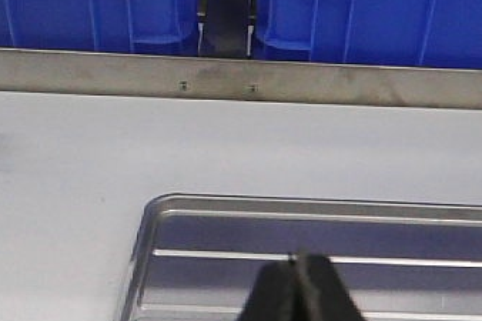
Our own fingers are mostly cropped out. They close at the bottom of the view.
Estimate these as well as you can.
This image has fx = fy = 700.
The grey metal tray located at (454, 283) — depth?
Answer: approximately 397 mm
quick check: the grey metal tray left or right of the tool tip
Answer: right
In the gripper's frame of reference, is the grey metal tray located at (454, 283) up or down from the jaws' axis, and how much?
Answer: 154 mm down
